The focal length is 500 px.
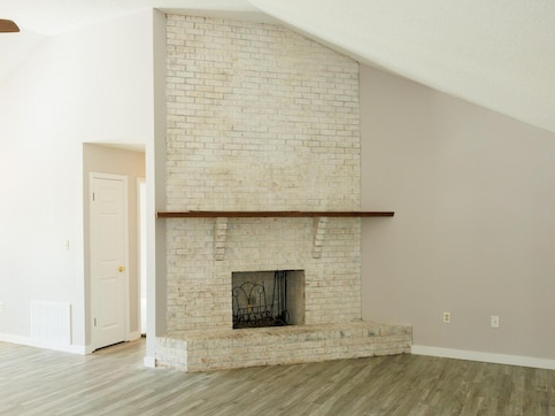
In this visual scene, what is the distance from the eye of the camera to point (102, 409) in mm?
4029

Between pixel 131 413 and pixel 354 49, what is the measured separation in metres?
4.06

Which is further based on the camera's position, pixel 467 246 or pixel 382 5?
pixel 467 246

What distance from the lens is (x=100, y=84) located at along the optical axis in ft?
18.5

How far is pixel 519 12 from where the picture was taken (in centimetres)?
224

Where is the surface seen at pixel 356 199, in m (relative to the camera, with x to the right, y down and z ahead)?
(0.95, -0.10, 6.15)

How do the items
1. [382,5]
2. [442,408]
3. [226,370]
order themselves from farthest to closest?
[226,370]
[442,408]
[382,5]

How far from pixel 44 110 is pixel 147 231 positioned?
2.18m

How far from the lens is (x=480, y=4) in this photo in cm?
236

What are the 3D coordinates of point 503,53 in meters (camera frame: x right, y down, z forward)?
(1.25, -0.86, 2.91)

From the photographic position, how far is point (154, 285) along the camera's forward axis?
5234mm

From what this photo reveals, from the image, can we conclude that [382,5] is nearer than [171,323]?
Yes

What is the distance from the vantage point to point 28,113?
242 inches

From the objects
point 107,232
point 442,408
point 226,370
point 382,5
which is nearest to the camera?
point 382,5

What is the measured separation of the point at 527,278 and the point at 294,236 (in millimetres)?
2490

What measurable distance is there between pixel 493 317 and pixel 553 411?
1.48m

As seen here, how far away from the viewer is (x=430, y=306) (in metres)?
5.81

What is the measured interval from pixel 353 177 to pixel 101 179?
307cm

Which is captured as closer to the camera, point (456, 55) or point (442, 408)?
point (456, 55)

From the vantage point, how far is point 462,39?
3.04 m

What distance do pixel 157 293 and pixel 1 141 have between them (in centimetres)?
312

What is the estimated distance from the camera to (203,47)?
5.60 metres

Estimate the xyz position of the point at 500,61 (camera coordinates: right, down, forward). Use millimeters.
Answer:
(1315, -866, 3099)
